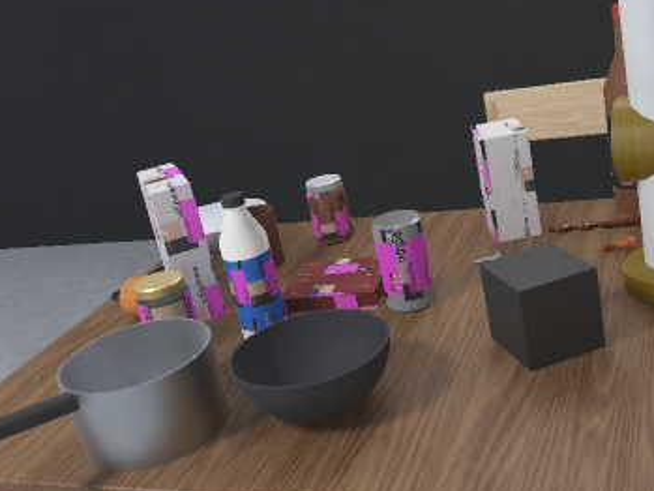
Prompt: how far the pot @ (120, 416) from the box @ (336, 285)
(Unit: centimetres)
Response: Around 39.9 cm.

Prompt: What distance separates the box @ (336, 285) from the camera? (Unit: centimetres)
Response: Around 119.4 cm.

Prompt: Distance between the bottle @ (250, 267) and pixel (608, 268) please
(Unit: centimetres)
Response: Around 46.2 cm.

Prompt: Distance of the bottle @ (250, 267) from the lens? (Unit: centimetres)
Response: Around 110.7 cm.

